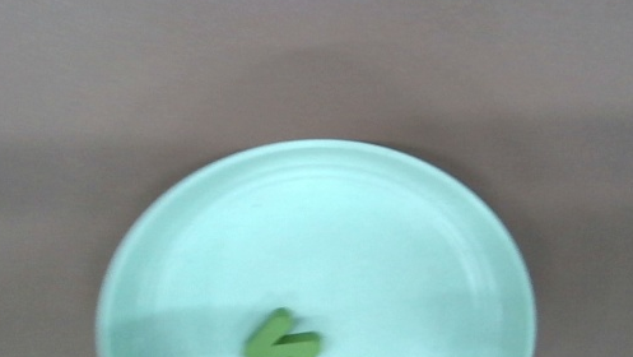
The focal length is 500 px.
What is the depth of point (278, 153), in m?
0.196
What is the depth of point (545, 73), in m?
0.214
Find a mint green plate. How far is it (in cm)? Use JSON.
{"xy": [386, 256], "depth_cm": 23.4}
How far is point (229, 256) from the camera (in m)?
0.230
